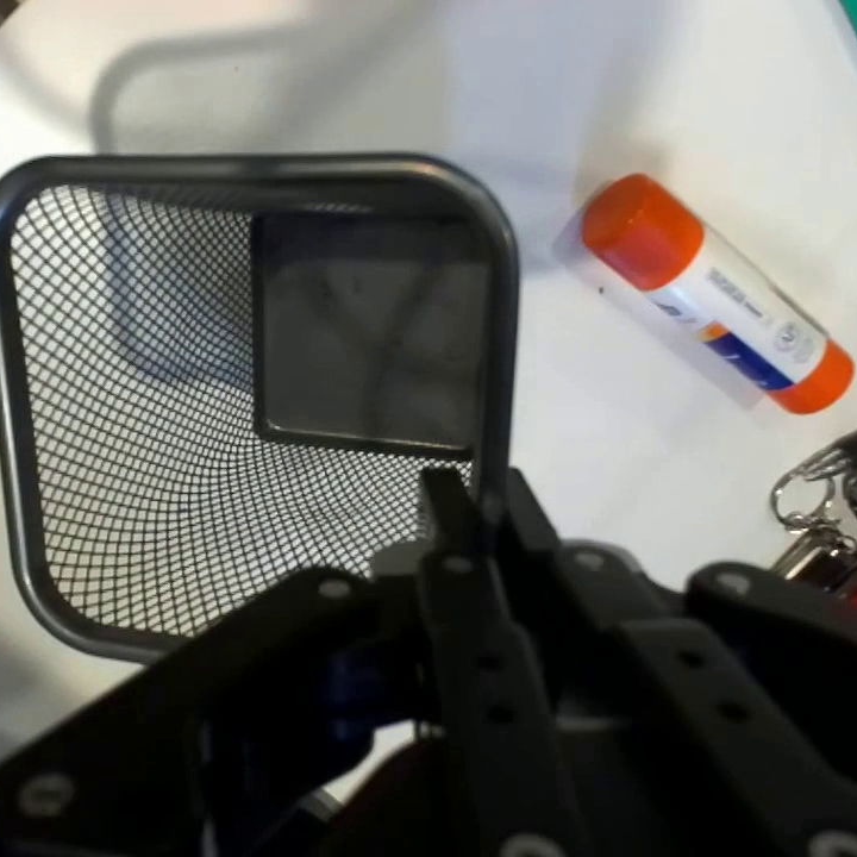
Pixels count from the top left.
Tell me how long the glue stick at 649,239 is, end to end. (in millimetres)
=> 106
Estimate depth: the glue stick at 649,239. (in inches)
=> 10.1
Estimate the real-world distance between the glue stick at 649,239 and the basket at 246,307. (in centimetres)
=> 12.0
